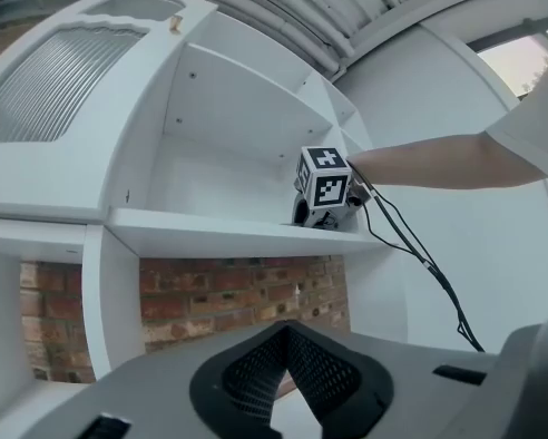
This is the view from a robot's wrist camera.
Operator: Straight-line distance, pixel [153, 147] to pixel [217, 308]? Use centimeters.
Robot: 41.7
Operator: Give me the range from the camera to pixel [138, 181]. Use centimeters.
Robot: 22.7
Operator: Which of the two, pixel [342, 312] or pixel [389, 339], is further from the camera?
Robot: pixel [342, 312]
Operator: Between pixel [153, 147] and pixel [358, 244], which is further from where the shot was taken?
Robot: pixel [358, 244]
